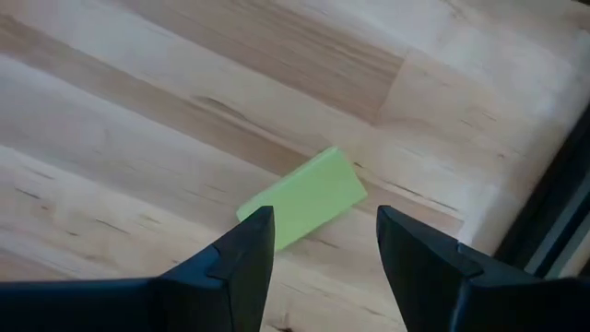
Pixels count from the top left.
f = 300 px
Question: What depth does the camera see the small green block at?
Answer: Approximately 151 mm

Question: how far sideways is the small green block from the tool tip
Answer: Left: 9 mm

